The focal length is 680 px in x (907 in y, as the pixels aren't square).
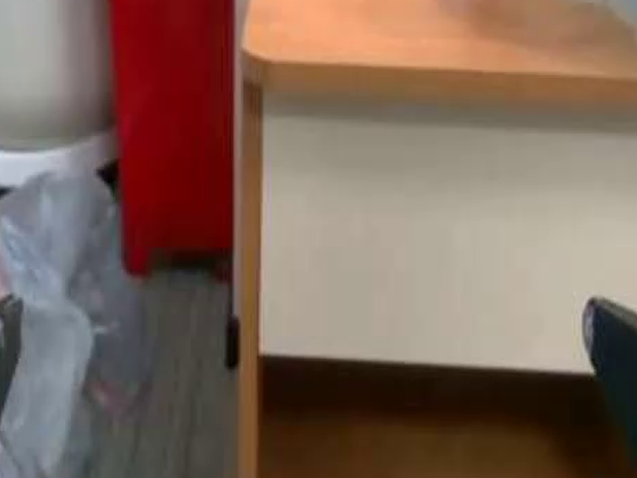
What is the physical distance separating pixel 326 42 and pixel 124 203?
25.61 inches

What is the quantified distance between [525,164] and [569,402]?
1.461 feet

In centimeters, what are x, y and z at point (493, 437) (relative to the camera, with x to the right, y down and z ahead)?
(18.5, 16.1, 74.4)

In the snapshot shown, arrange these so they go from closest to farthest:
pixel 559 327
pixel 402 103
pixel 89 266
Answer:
pixel 402 103, pixel 559 327, pixel 89 266

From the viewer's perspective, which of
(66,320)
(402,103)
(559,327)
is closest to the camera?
(402,103)

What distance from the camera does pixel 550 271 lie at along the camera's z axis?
440 mm

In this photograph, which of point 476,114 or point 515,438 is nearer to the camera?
point 476,114

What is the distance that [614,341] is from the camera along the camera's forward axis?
11.5cm

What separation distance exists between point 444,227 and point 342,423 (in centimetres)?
35.1

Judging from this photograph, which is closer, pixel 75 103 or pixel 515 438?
pixel 515 438

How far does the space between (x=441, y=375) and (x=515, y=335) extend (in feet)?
1.143

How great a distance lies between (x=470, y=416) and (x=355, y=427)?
0.130m

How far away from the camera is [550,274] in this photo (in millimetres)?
441

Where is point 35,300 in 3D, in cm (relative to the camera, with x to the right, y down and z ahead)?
(-30.5, 5.0, 70.3)

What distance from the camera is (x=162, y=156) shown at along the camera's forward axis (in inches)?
37.49

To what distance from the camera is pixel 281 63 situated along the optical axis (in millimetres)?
373

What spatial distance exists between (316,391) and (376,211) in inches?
14.80

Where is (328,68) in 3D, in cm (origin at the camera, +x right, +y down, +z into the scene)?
(0.5, -6.8, 37.4)

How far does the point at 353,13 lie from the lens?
436mm

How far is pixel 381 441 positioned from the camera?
28.44 inches

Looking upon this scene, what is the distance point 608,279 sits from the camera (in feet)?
1.459

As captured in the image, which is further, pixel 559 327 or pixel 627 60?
pixel 559 327

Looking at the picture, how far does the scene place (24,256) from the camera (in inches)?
30.33
